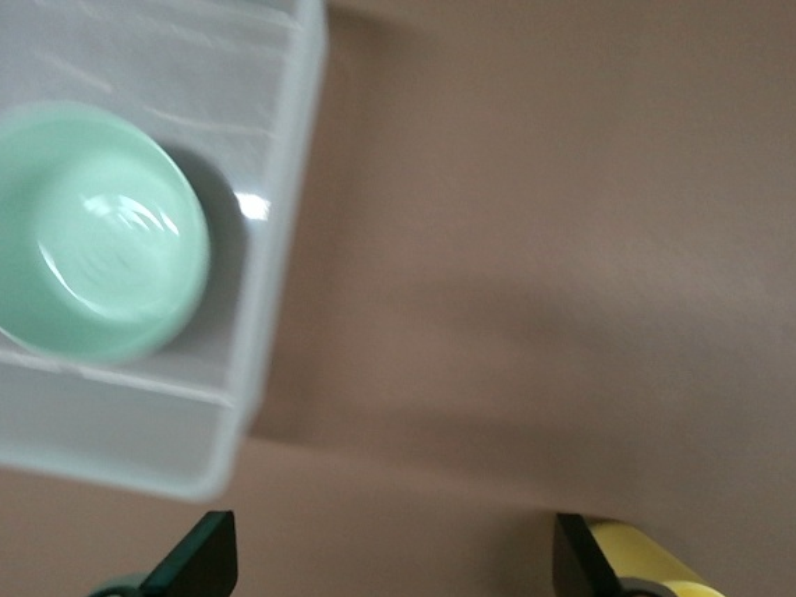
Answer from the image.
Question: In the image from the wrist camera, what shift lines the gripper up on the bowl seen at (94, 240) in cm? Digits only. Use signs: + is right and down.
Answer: [-17.8, -10.6]

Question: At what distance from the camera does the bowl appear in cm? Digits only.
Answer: 30.2

